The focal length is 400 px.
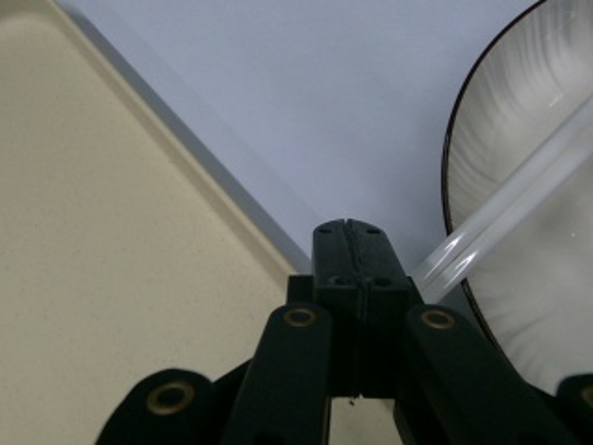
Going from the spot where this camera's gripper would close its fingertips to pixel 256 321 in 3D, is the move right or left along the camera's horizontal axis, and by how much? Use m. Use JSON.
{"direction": "left", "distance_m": 0.025}

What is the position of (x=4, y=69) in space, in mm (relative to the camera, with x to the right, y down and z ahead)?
(-144, -75, 200)

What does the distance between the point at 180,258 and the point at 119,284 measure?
0.03 metres

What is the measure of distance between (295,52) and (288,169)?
58mm

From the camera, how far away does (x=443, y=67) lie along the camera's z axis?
0.541ft

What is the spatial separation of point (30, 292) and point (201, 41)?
13.1 cm

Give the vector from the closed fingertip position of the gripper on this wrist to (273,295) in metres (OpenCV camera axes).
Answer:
(-0.019, 0.017, 0.029)

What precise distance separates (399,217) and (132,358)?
10.8 centimetres

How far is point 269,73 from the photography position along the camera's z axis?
0.18 meters

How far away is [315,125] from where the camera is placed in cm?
16.5

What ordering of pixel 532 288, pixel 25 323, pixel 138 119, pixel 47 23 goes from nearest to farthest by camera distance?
1. pixel 532 288
2. pixel 25 323
3. pixel 138 119
4. pixel 47 23

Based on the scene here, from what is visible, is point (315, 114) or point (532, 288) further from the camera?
point (315, 114)

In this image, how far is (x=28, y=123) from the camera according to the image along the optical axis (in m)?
0.19

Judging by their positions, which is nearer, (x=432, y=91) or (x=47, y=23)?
(x=432, y=91)

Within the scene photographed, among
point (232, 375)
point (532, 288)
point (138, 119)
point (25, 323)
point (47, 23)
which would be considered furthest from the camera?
point (47, 23)

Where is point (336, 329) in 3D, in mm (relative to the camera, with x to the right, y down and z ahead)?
(8, 21, 78)

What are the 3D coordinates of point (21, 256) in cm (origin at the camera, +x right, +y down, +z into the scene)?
(-11.1, 1.4, 16.3)

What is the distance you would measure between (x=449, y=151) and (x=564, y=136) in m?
0.05

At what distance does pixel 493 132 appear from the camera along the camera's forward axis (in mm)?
136

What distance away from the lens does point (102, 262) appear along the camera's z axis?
156 millimetres

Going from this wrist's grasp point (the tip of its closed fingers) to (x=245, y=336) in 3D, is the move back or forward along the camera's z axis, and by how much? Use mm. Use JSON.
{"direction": "forward", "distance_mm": 26}

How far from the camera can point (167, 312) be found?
14.6cm

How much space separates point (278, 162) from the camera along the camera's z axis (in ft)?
0.53

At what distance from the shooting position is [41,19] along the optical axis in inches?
8.01

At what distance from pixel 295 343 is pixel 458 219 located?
73 millimetres

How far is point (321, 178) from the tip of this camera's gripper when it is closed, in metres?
0.05

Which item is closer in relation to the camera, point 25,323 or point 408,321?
point 408,321
